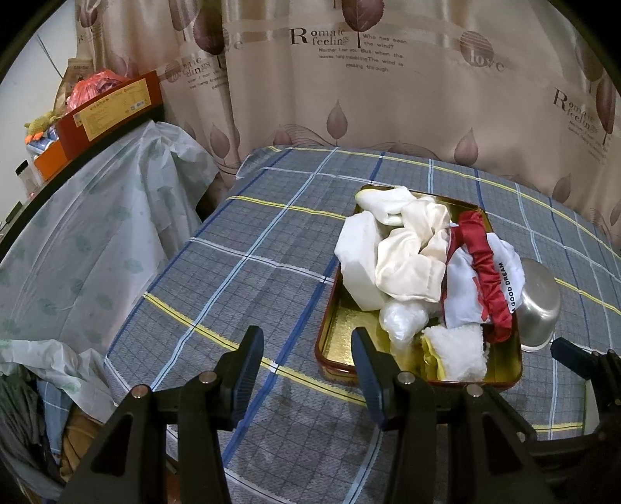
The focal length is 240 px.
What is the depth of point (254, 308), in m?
0.243
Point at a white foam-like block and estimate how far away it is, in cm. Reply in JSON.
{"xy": [359, 239], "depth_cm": 20.2}
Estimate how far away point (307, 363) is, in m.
0.199
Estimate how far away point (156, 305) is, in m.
0.253
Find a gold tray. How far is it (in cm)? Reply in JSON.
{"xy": [344, 315], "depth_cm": 22.4}
